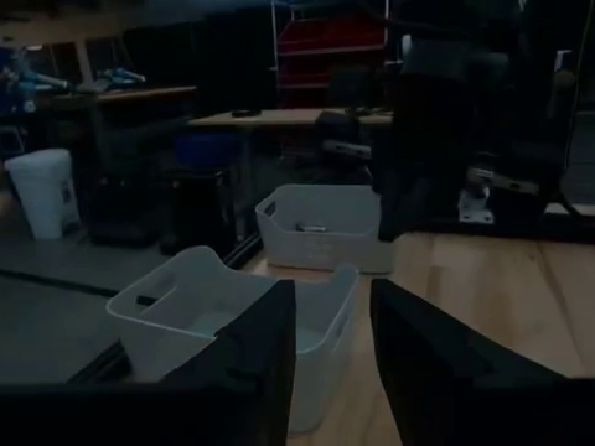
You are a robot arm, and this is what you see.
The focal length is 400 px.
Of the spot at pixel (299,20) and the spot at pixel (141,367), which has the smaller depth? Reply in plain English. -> Should be the spot at pixel (141,367).
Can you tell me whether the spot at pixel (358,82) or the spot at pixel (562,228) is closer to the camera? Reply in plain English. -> Looks like the spot at pixel (562,228).
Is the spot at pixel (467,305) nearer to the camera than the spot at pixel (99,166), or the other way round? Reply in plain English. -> The closer one is the spot at pixel (467,305).
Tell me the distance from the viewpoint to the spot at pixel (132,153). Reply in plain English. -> The depth is 3.34m.
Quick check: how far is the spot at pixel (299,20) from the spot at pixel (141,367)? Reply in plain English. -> Roughly 3.88m in a straight line.
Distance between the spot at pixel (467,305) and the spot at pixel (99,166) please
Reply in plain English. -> 3.08m
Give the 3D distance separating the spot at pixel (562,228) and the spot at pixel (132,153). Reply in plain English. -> Estimated: 3.33m.
